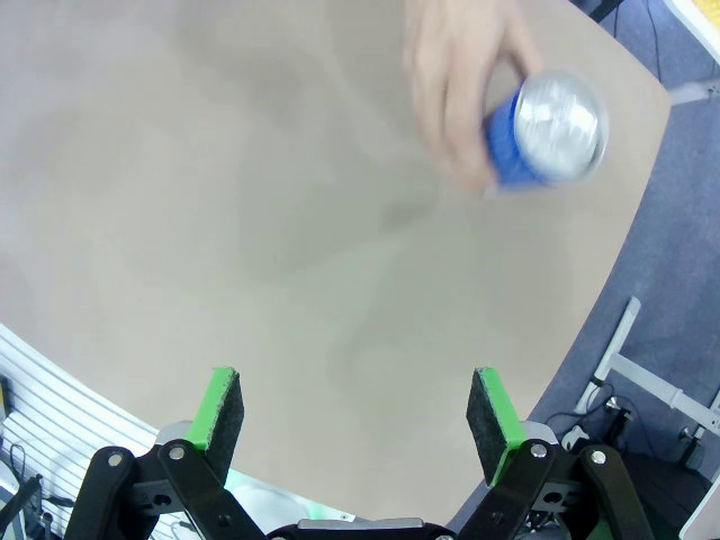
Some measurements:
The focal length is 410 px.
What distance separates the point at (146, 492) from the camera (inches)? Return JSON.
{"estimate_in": 3.3}
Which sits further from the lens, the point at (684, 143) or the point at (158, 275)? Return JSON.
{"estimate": "point at (684, 143)"}
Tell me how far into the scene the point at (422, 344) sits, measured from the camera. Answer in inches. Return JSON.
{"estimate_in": 14.5}
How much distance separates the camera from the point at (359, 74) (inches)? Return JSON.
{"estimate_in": 12.8}
